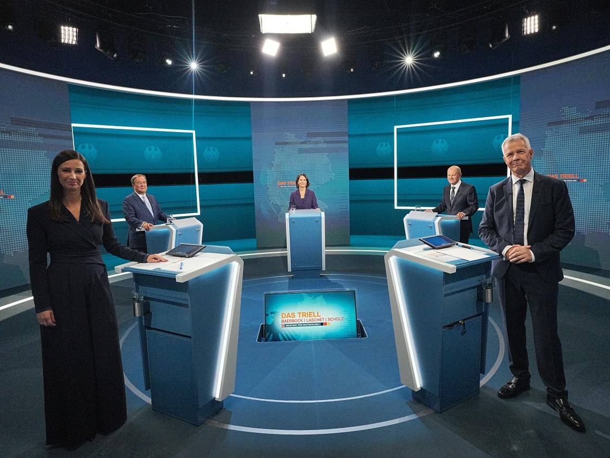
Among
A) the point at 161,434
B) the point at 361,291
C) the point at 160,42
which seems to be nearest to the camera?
the point at 161,434

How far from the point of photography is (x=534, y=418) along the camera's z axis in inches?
87.0

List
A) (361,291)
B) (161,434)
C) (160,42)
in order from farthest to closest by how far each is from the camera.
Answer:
(160,42) → (361,291) → (161,434)

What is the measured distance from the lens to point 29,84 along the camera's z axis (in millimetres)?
5723

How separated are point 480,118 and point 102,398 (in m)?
7.94

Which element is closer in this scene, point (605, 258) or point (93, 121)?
point (605, 258)

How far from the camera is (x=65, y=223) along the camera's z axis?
2029mm

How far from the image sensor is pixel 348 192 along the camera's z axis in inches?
338

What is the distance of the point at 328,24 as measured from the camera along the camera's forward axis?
670 centimetres

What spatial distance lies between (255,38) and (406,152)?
409cm

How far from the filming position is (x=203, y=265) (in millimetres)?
2211

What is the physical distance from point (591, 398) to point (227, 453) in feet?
7.80

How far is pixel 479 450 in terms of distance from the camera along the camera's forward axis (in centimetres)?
197

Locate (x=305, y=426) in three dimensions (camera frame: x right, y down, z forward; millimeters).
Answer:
(4, 1224, 2262)

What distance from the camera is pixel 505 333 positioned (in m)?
2.53

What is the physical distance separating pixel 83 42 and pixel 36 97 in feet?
4.09

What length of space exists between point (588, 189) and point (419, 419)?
532cm

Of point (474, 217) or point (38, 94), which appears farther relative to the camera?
point (474, 217)

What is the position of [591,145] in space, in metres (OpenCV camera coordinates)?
(4.42, -1.28, 5.51)

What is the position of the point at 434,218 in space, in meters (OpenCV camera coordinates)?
(1.68, -0.14, 4.66)

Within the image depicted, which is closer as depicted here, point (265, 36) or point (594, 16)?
point (594, 16)

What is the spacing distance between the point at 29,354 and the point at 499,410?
3.92 metres

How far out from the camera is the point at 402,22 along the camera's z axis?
668 cm
